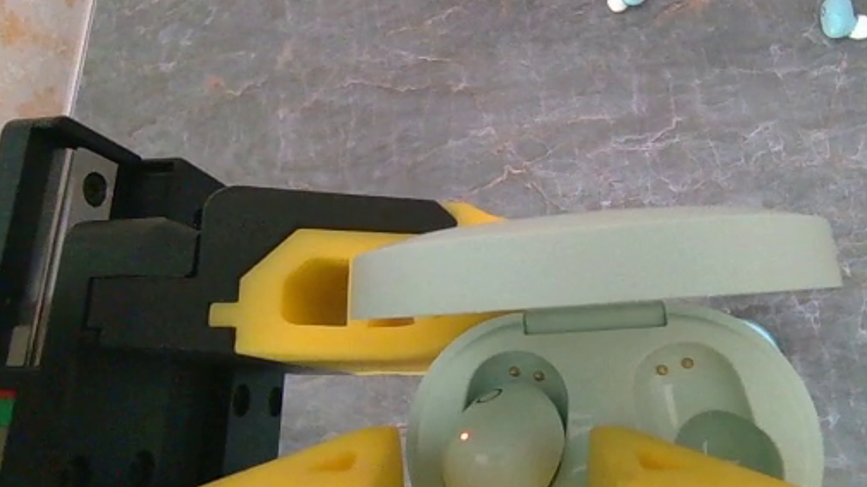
Mirror this picture across its vertical midline: is the charging case at pixel (599,265) now left or right of centre?
left

Which side edge of the image, right or left, would the charging case at pixel (599,265) reach if pushed sideways along the longest route out?
left

